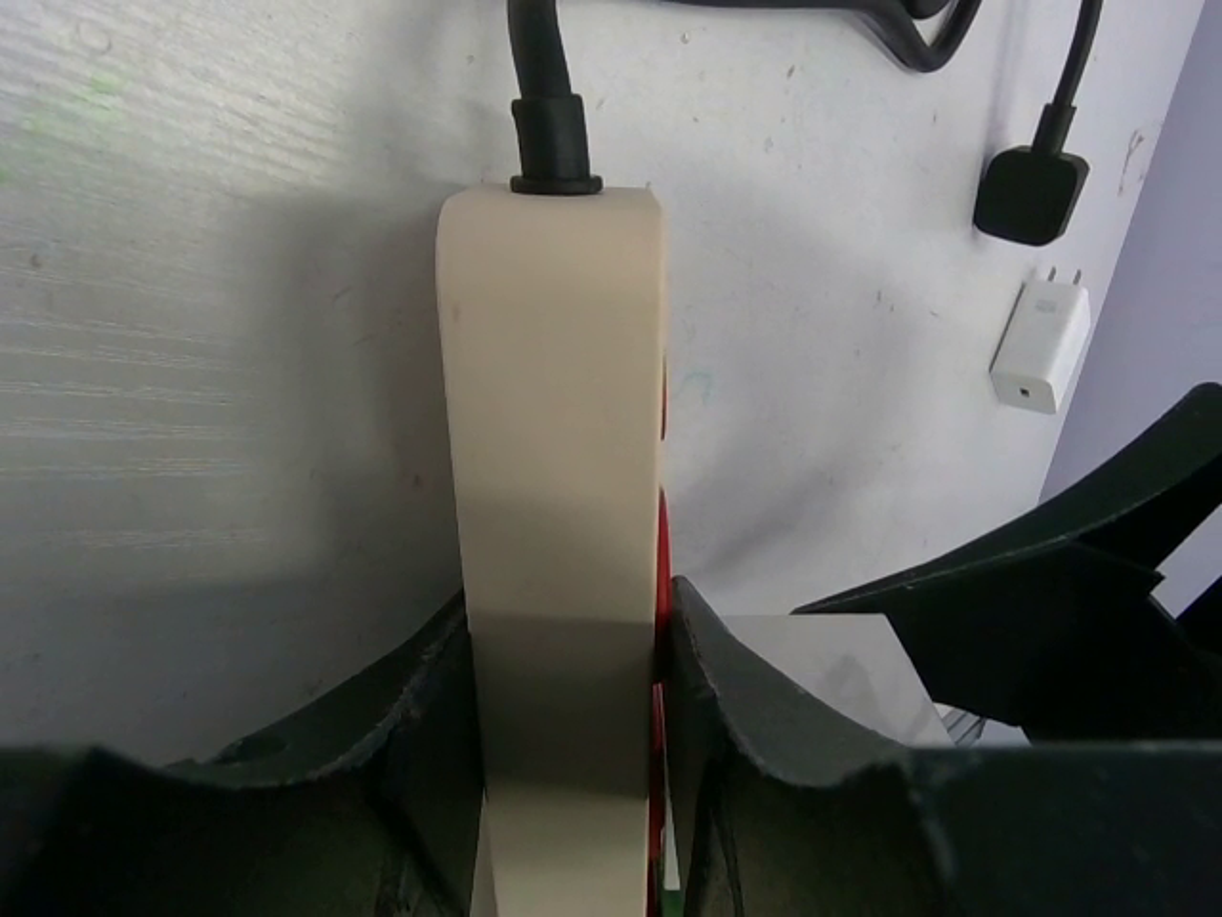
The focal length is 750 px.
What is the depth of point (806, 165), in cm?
20.2
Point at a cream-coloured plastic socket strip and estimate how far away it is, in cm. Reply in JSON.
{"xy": [548, 281], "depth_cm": 8.7}
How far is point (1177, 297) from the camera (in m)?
0.626
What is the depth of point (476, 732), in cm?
11.7
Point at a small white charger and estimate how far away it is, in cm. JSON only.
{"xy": [1045, 335], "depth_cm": 38.6}
